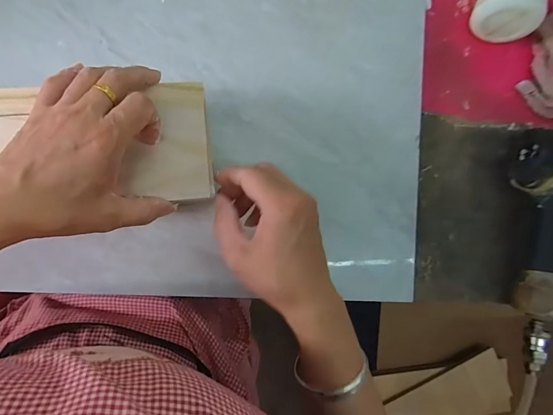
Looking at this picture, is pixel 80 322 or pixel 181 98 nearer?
pixel 181 98

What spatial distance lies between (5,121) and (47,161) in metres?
0.099

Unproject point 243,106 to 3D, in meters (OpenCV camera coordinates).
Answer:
(-0.036, -0.105, 0.373)

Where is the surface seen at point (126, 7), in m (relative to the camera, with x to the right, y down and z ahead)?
(-0.153, -0.201, 0.351)

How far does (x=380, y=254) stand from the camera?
40.0 centimetres

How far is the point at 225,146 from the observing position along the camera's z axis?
365 mm

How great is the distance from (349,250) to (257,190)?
6.52 inches

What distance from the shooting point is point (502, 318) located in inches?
26.95

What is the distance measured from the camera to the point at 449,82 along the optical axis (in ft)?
1.432

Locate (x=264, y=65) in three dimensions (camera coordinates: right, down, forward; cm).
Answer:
(-1.5, -14.9, 37.9)

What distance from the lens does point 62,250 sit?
1.068 feet

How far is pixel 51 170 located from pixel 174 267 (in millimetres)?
167

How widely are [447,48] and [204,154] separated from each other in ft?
1.057

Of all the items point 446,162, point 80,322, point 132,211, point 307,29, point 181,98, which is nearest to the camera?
point 132,211

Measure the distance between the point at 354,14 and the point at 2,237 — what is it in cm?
39.3

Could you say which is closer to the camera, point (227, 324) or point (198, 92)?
point (198, 92)

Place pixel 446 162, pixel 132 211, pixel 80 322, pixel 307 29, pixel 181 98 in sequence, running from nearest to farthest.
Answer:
pixel 132 211 → pixel 181 98 → pixel 80 322 → pixel 307 29 → pixel 446 162

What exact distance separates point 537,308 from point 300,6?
15.87 inches

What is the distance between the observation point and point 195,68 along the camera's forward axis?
0.364m

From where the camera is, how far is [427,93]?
428mm

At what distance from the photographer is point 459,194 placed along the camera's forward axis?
1.415 feet

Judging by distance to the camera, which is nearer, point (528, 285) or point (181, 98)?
point (181, 98)

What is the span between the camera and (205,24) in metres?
0.367
